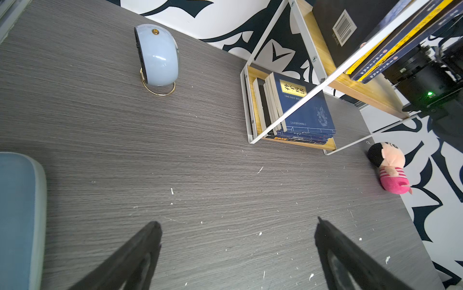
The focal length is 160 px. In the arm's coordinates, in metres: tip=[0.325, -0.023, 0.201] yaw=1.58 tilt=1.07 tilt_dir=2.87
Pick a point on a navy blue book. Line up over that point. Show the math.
Navy blue book: at (311, 119)
Spot straight below the gripper: (178, 239)
Error right in the picture ≈ 0.245 m
Error up in the picture ≈ 0.224 m
Picture right, in the arm's axes = (cos(yaw), sin(yaw)) = (cos(1.58), sin(1.58)) = (-0.009, 1.000)
Picture up, in the arm's axes = (-sin(yaw), cos(yaw)) = (-1.000, -0.009)
Move = error right * picture right + error up * picture up = 0.245 * (-0.009, 1.000) + 0.224 * (-1.000, -0.009) = (-0.226, 0.243) m
New position = tip + move = (0.325, -0.023) + (-0.226, 0.243) = (0.099, 0.220) m
Length of the move = sqrt((-0.226)^2 + 0.243^2) = 0.332 m
Lined up already (within 0.02 m)? 0.332 >= 0.02, so no
